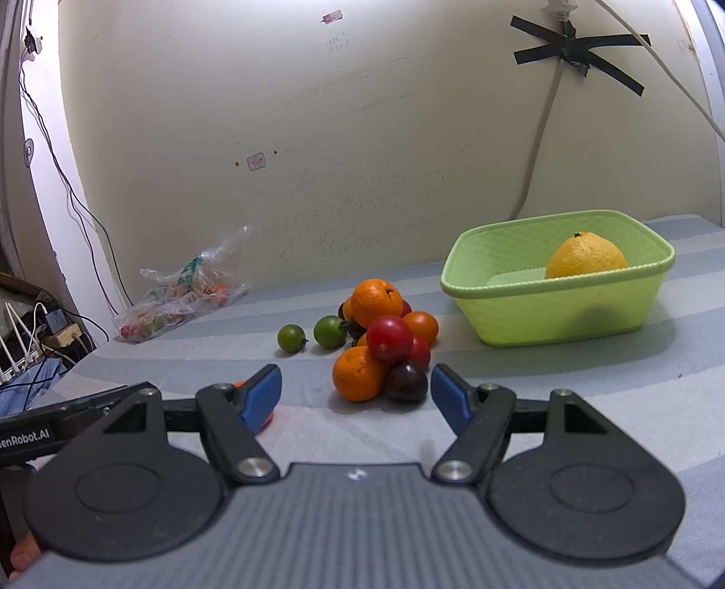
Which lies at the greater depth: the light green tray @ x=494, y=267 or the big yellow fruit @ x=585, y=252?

light green tray

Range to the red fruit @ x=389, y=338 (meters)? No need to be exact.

0.20

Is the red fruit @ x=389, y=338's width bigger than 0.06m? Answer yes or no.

no

